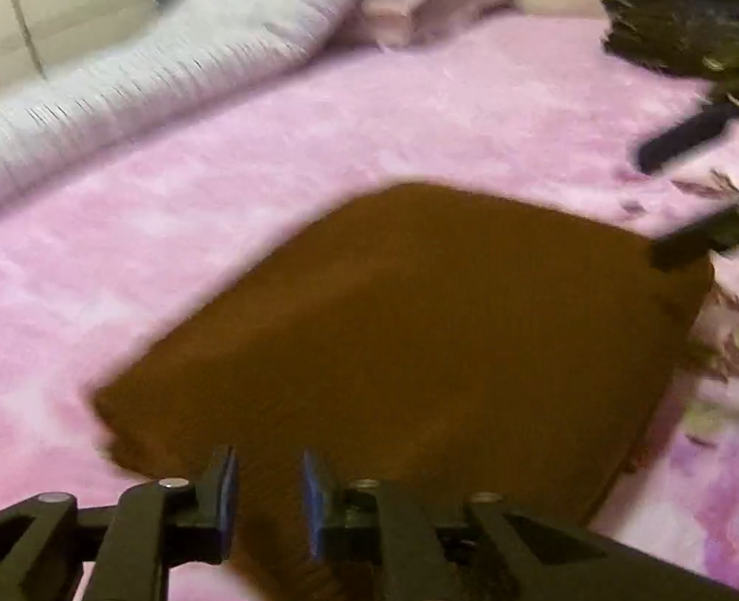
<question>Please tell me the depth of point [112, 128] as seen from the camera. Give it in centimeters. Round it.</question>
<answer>84</answer>
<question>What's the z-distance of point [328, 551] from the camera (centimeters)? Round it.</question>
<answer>10</answer>
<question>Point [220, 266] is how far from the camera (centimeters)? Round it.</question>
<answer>45</answer>
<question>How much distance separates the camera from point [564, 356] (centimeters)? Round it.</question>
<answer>25</answer>
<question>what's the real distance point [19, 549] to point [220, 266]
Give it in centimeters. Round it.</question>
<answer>40</answer>
